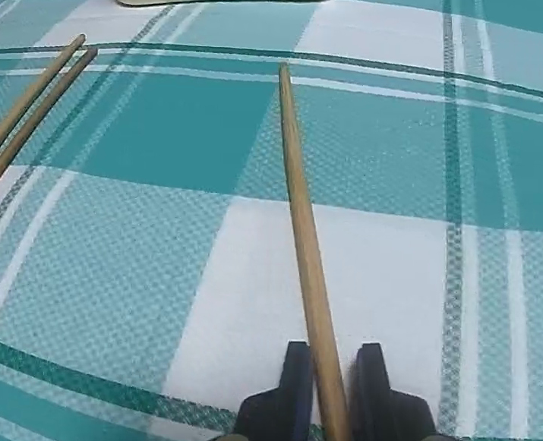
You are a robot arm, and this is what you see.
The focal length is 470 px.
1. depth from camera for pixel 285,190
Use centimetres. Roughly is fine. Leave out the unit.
17
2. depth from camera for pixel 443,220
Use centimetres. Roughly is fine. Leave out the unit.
16
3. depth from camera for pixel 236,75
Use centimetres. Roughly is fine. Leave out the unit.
22
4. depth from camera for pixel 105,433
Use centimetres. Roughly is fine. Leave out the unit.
12
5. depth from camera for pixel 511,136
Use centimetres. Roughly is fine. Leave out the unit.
18
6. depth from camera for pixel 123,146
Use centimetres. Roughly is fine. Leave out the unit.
19
